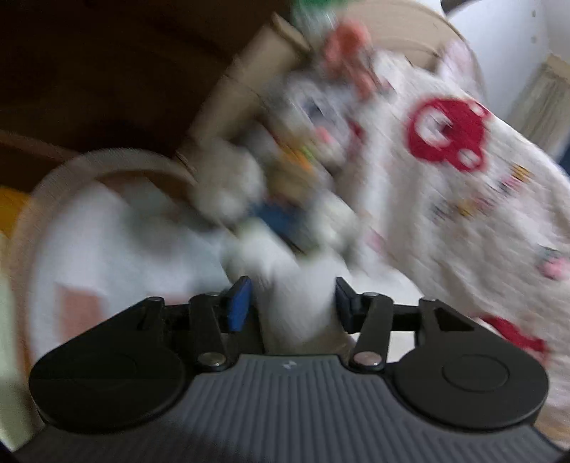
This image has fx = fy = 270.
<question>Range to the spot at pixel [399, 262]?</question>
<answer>53 centimetres</answer>
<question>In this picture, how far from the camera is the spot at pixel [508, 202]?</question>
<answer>40 centimetres</answer>
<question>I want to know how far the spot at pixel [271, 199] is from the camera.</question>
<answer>47 centimetres</answer>
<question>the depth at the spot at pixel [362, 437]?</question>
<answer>4 centimetres</answer>
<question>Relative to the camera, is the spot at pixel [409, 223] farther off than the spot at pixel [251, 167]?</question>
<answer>Yes</answer>
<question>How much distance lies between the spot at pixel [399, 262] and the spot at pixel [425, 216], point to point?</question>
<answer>11 centimetres</answer>
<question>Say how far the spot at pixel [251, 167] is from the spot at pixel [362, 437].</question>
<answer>42 centimetres</answer>
